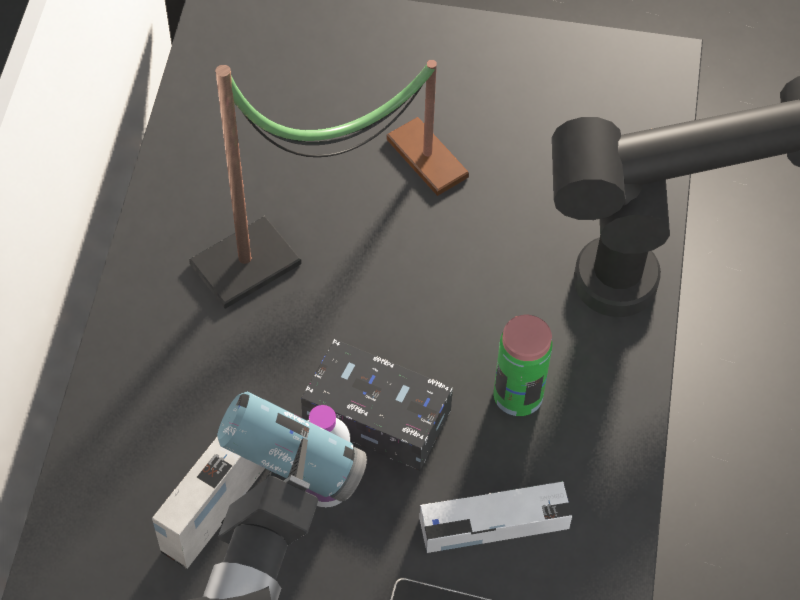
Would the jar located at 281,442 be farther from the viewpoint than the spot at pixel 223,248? no
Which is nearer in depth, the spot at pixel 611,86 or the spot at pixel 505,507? Pretty sure it's the spot at pixel 505,507.
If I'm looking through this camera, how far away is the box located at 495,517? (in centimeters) I'd say 198 centimeters.
